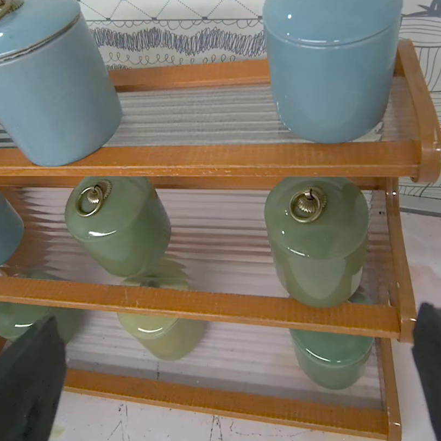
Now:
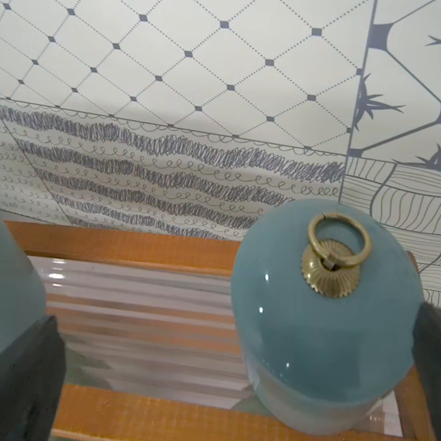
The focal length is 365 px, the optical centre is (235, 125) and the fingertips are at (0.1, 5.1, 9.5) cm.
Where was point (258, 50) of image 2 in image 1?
out of view
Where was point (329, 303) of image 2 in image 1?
out of view
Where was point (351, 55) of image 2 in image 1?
out of view
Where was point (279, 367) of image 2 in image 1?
[298, 34]
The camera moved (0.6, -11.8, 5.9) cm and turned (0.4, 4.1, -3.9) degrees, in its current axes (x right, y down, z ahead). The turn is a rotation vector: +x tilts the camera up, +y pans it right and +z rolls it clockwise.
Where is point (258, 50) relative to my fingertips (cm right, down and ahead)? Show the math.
Match in image 1: out of view, so can't triangulate
Estimated depth ~ 27.9 cm
Right of the camera ~ 1.8 cm
Down from the camera ~ -5.4 cm
Offset = (right, down, depth) - fingertips = (1.8, -5.4, 27.9) - (0.1, 5.1, 9.5) = (1.7, -10.5, 18.4) cm
Would the fingertips close on that exact spot? no
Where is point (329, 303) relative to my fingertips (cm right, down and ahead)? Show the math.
Match in image 1: out of view, so can't triangulate
Estimated depth ~ 13.0 cm
Right of the camera ~ 3.3 cm
Down from the camera ~ 5.9 cm
Offset = (right, down, depth) - fingertips = (3.3, 5.9, 13.0) - (0.1, 5.1, 9.5) = (3.2, 0.8, 3.5) cm
Would the fingertips close on that exact spot? no
